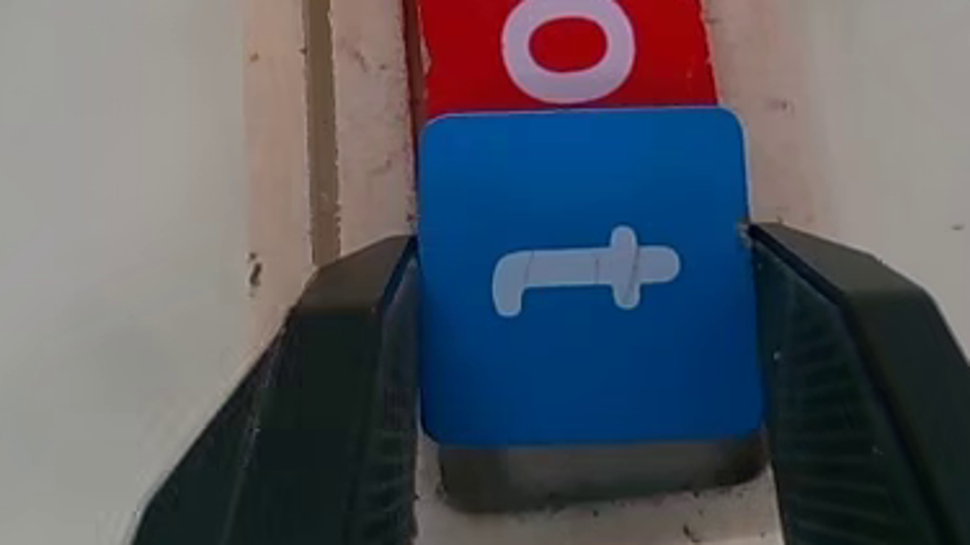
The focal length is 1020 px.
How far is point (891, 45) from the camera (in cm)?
11.9
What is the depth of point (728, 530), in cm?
9.9
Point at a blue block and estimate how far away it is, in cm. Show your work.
Location: (615, 334)
Edges: (421, 282), (751, 272)
Size in pixels = √((751 - 421)² + (282 - 272)²) = 330 px
True size ≈ 3.0 cm
Distance = focal length × true size / size in pixels = 1020 × 3.0 / 330 = 9.3 cm
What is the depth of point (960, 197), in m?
0.114
